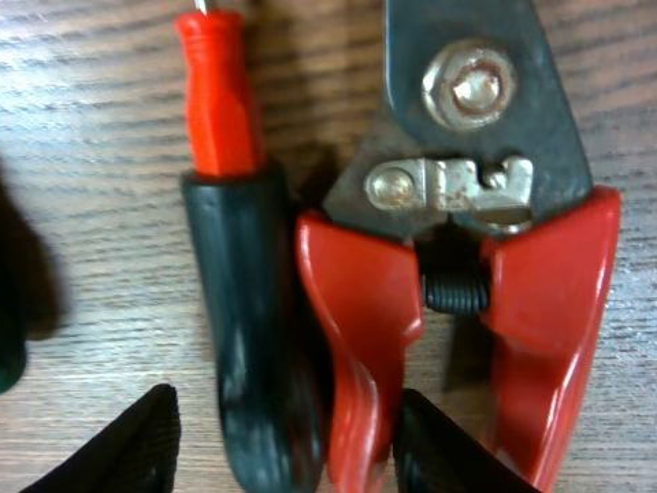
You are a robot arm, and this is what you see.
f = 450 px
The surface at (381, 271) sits 73 mm from the camera.
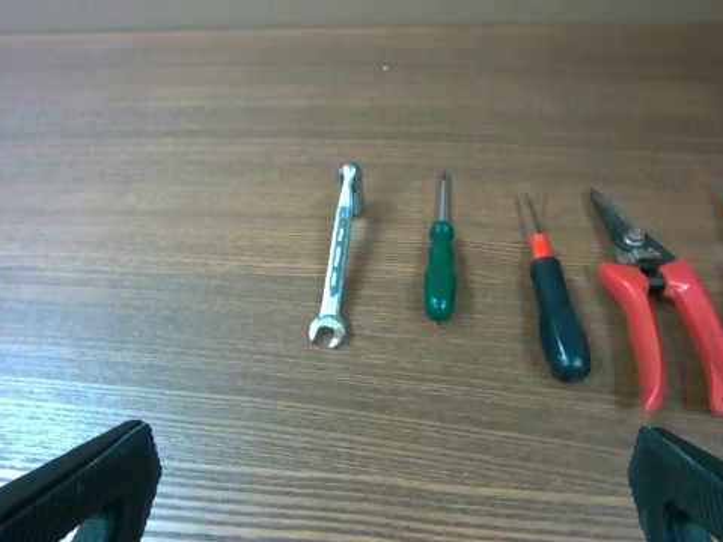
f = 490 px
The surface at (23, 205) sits 378 mm from the camera.
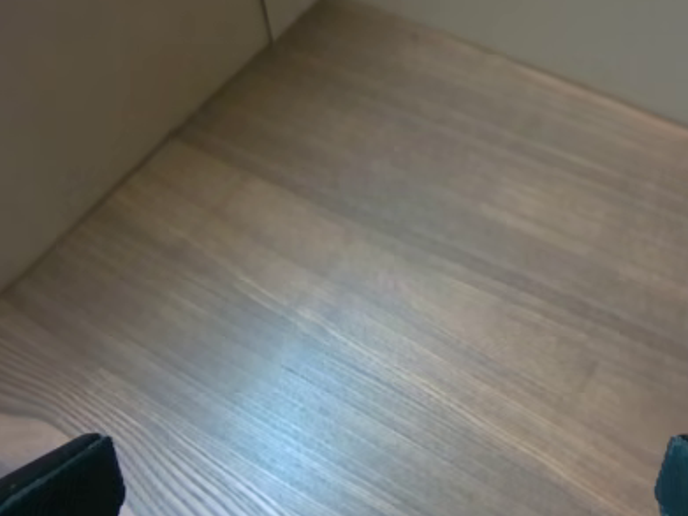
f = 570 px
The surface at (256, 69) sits 656 mm from the camera.
